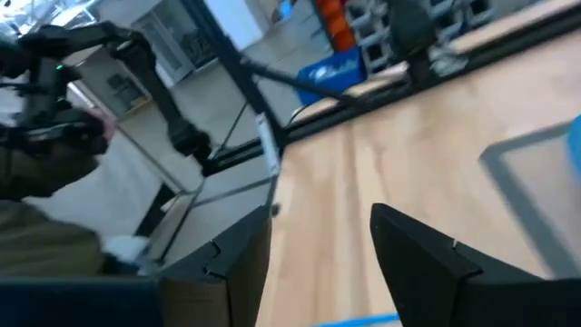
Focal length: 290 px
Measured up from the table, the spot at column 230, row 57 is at 10.0 inches.
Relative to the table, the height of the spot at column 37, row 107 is 14.6 inches.
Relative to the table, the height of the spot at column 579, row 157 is 2.3 inches.
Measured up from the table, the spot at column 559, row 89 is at 0.0 inches.
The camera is 13.6 inches above the table.
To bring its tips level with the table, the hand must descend 10.7 inches.
